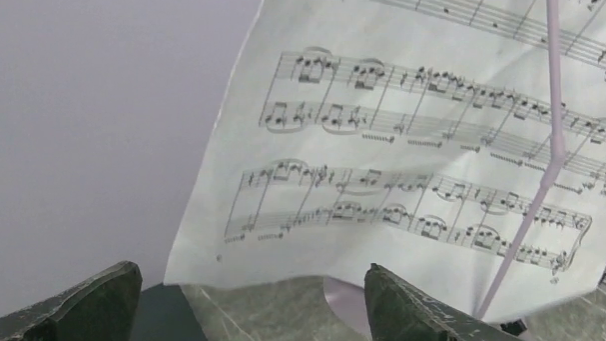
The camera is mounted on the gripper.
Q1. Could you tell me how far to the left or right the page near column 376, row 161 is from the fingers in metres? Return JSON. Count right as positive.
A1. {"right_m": 0.047}

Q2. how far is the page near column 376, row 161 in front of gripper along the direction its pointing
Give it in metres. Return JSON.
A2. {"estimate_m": 0.041}

